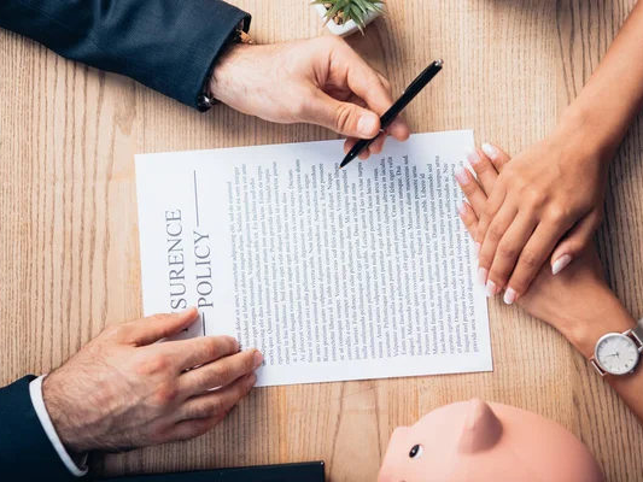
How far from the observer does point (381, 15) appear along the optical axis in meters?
0.75

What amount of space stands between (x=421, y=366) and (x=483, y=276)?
0.13 m

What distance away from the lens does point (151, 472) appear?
75cm

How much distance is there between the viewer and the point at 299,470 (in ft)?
2.40

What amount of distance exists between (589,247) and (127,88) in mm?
600

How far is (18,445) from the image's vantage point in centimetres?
69

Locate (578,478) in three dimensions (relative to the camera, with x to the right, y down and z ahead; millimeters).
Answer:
(227, 210, 538)

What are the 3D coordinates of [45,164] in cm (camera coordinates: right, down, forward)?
(-35, -10, 77)

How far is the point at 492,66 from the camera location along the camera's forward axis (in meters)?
0.75

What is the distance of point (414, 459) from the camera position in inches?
22.5

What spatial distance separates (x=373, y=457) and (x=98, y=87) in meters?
0.58

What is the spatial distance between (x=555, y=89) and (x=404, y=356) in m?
0.37

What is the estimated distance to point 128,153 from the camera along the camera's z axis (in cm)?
76

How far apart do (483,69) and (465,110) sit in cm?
6

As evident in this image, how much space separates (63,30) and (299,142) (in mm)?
313

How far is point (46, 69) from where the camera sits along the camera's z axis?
769 mm

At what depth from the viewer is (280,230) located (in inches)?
29.8

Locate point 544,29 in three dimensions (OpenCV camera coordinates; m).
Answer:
(0.27, -0.26, 0.75)
